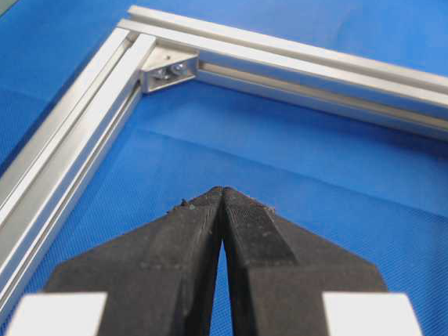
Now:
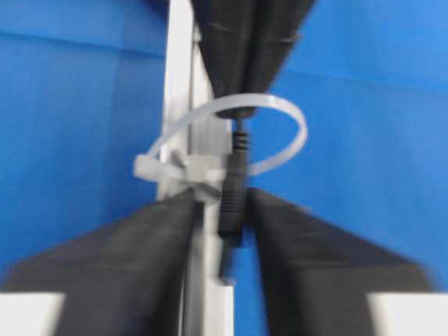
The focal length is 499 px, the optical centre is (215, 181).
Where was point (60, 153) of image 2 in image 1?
[425, 322]
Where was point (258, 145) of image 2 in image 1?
out of view
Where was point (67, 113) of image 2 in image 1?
[427, 282]
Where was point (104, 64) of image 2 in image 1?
out of view
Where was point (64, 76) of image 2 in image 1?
[420, 244]
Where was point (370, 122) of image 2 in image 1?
out of view
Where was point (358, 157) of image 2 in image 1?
out of view
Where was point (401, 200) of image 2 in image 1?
out of view
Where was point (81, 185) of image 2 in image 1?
out of view
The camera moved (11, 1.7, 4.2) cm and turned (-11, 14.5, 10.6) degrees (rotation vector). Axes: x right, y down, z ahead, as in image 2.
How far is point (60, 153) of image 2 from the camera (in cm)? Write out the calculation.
In image 1: (425, 322)
Lens distortion: small
With the camera's turn undone = (425, 322) rotated by (11, -14.5, -10.6) degrees = (296, 191)
Disparity in x = 296 - 60 = 236 px
Pixels from centre = 296 - 215 = 81 px
Depth = (focal length * move right - pixels from centre * move ahead) / disparity = (499 * 11 - 81 * 4.2) / 236 = (5489 - 340.2) / 236 = 5148.8 / 236 = 21.8 cm
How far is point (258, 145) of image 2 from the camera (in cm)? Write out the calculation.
In image 1: out of view, so can't triangulate
Estimated depth ~ 23.9 cm
